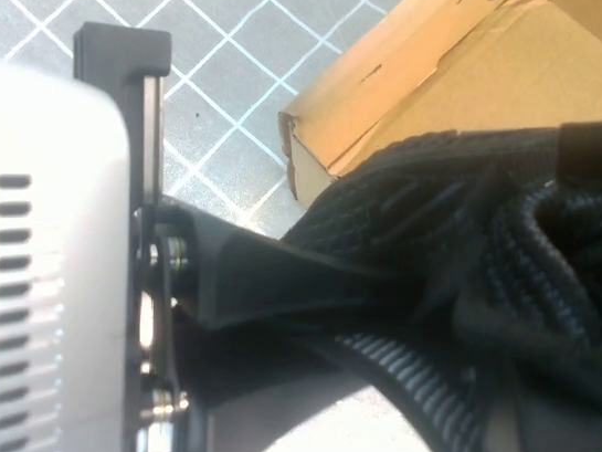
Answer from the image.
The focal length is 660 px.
If I'm looking through this camera, how far away is point (173, 96)?
A) 93.0 centimeters
B) 43.3 centimeters
B
Compute the depth of point (4, 217) in camera coordinates.
A) 6.0 centimeters
B) 12.0 centimeters
C) 23.9 centimeters
A
What depth does the camera see point (348, 411) at?
A) 56.5 centimeters
B) 38.2 centimeters
B
distance from camera to point (69, 10)?
A) 128.4 centimeters
B) 76.0 centimeters
C) 45.0 centimeters
D) 26.6 centimeters
C
